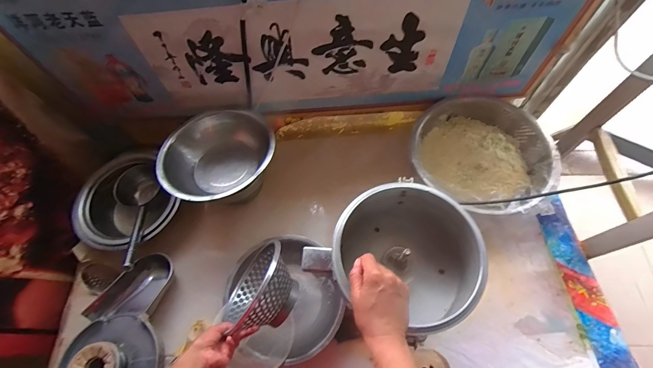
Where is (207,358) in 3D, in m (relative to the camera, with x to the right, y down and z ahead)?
(-0.226, 0.330, 0.588)

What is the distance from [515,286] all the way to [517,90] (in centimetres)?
61.3

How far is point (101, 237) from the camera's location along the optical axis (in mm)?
894

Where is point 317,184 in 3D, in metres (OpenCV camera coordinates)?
(-0.032, 0.003, 1.119)

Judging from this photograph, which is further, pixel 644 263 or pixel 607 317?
pixel 644 263

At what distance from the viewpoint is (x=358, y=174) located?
1104mm

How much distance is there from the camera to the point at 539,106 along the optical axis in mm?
1035

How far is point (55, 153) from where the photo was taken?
0.93 m

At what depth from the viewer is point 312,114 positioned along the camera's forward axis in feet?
3.57

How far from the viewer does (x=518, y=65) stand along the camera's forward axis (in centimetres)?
91.6

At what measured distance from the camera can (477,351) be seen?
2.691 feet

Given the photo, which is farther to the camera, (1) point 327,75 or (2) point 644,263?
(2) point 644,263

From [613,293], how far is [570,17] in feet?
3.94

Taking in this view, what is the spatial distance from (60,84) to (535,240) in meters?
1.45

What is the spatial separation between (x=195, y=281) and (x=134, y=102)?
595mm

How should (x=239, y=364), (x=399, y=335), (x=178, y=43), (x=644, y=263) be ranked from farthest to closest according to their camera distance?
(x=644, y=263) → (x=178, y=43) → (x=239, y=364) → (x=399, y=335)

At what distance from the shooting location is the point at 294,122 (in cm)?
111.1

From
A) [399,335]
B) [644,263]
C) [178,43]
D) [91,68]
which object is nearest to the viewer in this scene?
[399,335]

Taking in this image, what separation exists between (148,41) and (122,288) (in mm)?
674

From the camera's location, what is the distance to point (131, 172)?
1001mm

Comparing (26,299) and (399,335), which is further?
(26,299)

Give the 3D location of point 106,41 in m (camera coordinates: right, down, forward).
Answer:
(-0.593, -0.382, 0.836)

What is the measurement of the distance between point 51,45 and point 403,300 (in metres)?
1.04
